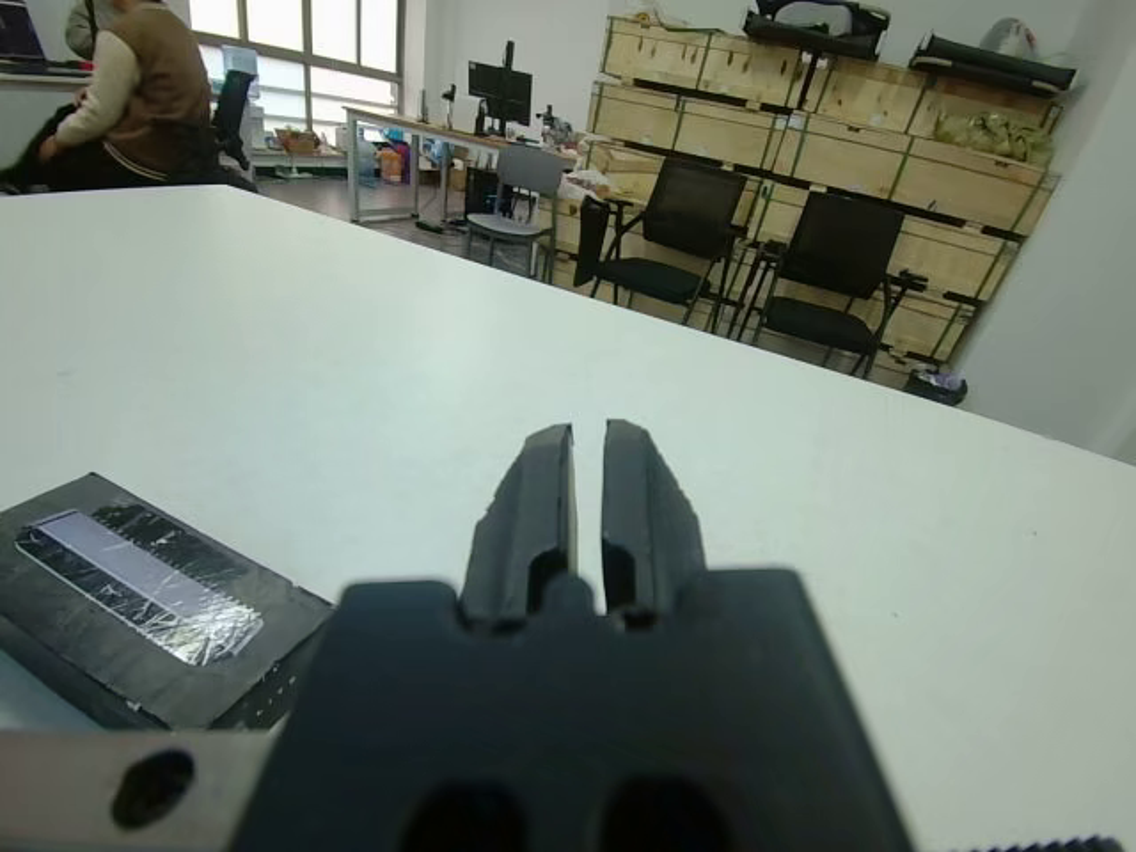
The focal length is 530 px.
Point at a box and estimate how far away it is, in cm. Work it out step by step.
Position in the image: (135, 634)
Edges: (87, 713), (191, 527)
Size in pixels = √((191 - 87)² + (713 - 527)²) = 213 px
Actual size ≈ 6.3 cm
Distance from the camera = focal length × actual size / size in pixels = 530 × 6.3 / 213 = 15.7 cm
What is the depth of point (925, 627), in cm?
26.0
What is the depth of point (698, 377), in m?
0.506
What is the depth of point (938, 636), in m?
0.257
